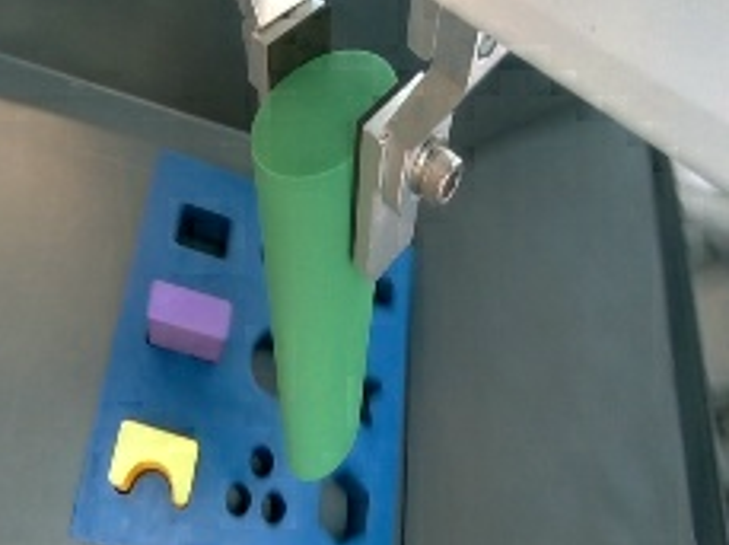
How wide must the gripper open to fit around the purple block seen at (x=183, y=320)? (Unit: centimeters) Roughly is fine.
5

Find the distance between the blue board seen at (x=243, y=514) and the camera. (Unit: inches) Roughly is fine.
15

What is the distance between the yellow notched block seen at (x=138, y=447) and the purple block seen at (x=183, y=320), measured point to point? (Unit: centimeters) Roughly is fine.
7

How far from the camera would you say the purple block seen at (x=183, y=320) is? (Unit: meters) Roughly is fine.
0.33

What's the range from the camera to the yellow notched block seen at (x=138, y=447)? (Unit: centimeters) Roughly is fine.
30

